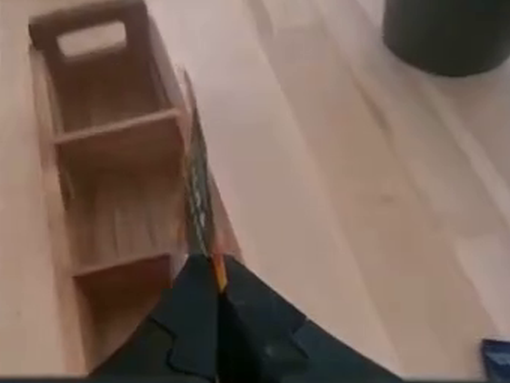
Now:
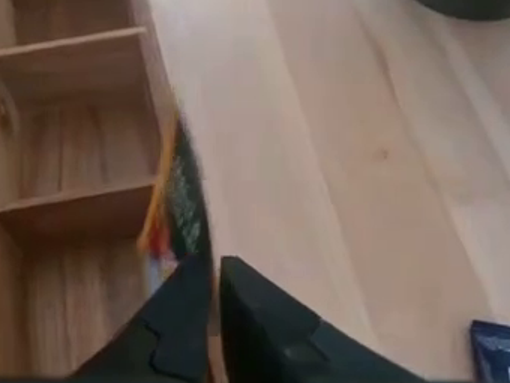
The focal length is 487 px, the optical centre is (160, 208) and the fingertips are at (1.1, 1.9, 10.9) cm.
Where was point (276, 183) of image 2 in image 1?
[299, 230]
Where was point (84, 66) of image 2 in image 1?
[130, 146]
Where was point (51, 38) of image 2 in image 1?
[100, 122]
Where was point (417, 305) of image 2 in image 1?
[432, 329]
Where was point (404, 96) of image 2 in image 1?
[402, 149]
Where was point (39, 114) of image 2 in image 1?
[88, 185]
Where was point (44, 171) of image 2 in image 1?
[103, 238]
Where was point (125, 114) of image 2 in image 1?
[163, 182]
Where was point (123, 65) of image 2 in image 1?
[164, 143]
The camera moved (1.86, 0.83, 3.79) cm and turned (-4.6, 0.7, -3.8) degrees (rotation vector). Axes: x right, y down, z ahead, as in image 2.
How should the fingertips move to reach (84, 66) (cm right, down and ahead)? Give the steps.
In image 1: (130, 146)
Lens distortion: small
With the camera's turn undone = (130, 146) rotated by (4.6, -0.7, 3.8) degrees = (129, 104)
Shift in x = 129 - 84 = 45 px
Pixels from centre = 129 - 160 = -31 px
Depth = (focal length * move right - pixels from centre * move ahead) / shift = (487 * 1.86 - (-31) * 3.79) / 45 = (905.82 - (-117.49)) / 45 = 1023.31 / 45 = 22.7 cm
Right of the camera = (x - centre x) * depth / focal length = (84 - 160) * 22.7 / 487 = -3.5 cm
Down from the camera = (y - centre y) * depth / focal length = (66 - 208) * 22.7 / 487 = -6.6 cm
From the fingertips = (right, down, depth) - fingertips = (-3.5, -6.6, 22.7) - (1.1, 1.9, 10.9) = (-4.6, -8.5, 11.8) cm
Would closing now pinch that exact spot? no
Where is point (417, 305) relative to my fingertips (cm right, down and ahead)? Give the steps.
In image 1: (432, 329)
Lens distortion: small
With the camera's turn undone = (432, 329) rotated by (4.6, -0.7, 3.8) degrees = (412, 305)
Shift in x = 412 - 417 = -5 px, too small to triangulate
Estimated depth ≈ 19.6 cm
Right of the camera ≈ 10.5 cm
Down from the camera ≈ 3.9 cm
From the fingertips = (right, down, depth) - fingertips = (10.5, 3.9, 19.6) - (1.1, 1.9, 10.9) = (9.4, 2.0, 8.7) cm
Would closing now pinch that exact spot? no
